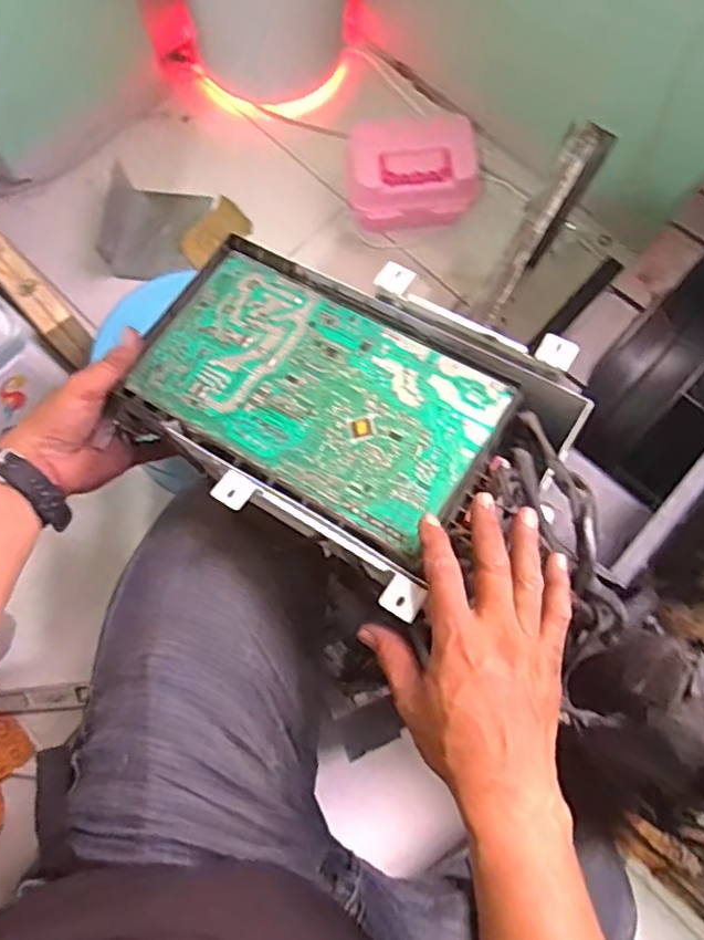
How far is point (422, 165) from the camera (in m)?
0.863
